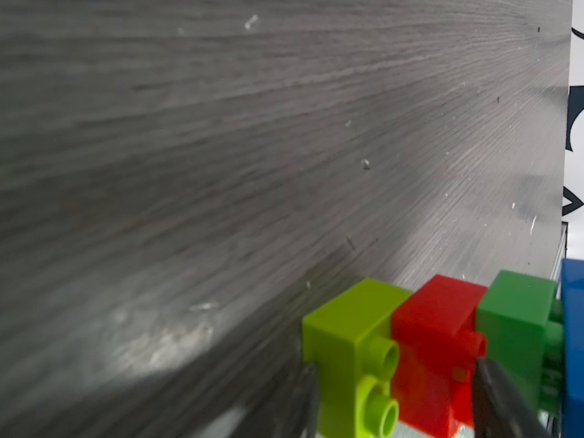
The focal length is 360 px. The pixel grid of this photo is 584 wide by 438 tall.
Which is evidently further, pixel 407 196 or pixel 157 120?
pixel 407 196

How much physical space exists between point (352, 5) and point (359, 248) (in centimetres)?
6.9

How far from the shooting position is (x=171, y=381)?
8.0 centimetres

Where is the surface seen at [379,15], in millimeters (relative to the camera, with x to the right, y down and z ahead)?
(27, -60, 104)

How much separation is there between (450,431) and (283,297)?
0.057 meters

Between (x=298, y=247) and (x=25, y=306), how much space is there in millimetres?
51

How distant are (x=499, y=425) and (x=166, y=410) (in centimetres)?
6.5

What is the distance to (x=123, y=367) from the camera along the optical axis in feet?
0.240

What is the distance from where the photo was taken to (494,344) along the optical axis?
0.090 meters

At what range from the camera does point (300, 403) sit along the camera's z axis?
3.37 inches

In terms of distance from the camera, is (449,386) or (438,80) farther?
(438,80)

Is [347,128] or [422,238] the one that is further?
[422,238]

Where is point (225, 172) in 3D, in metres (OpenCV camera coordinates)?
(-0.012, -0.009, 0.079)

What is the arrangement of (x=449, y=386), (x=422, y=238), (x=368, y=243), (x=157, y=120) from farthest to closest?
(x=422, y=238)
(x=368, y=243)
(x=449, y=386)
(x=157, y=120)

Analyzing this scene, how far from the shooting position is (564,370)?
7.7cm

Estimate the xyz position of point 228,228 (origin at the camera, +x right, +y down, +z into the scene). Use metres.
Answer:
(-0.012, 0.001, 0.082)

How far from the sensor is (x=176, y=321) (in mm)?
78

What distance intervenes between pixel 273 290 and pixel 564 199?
2.324 ft

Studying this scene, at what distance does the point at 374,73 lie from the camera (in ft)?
0.349

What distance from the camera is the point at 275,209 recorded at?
8.9 centimetres

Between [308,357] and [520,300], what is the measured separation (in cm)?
6.1

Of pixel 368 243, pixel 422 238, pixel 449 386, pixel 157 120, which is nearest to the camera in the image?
pixel 157 120

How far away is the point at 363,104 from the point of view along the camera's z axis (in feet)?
0.345
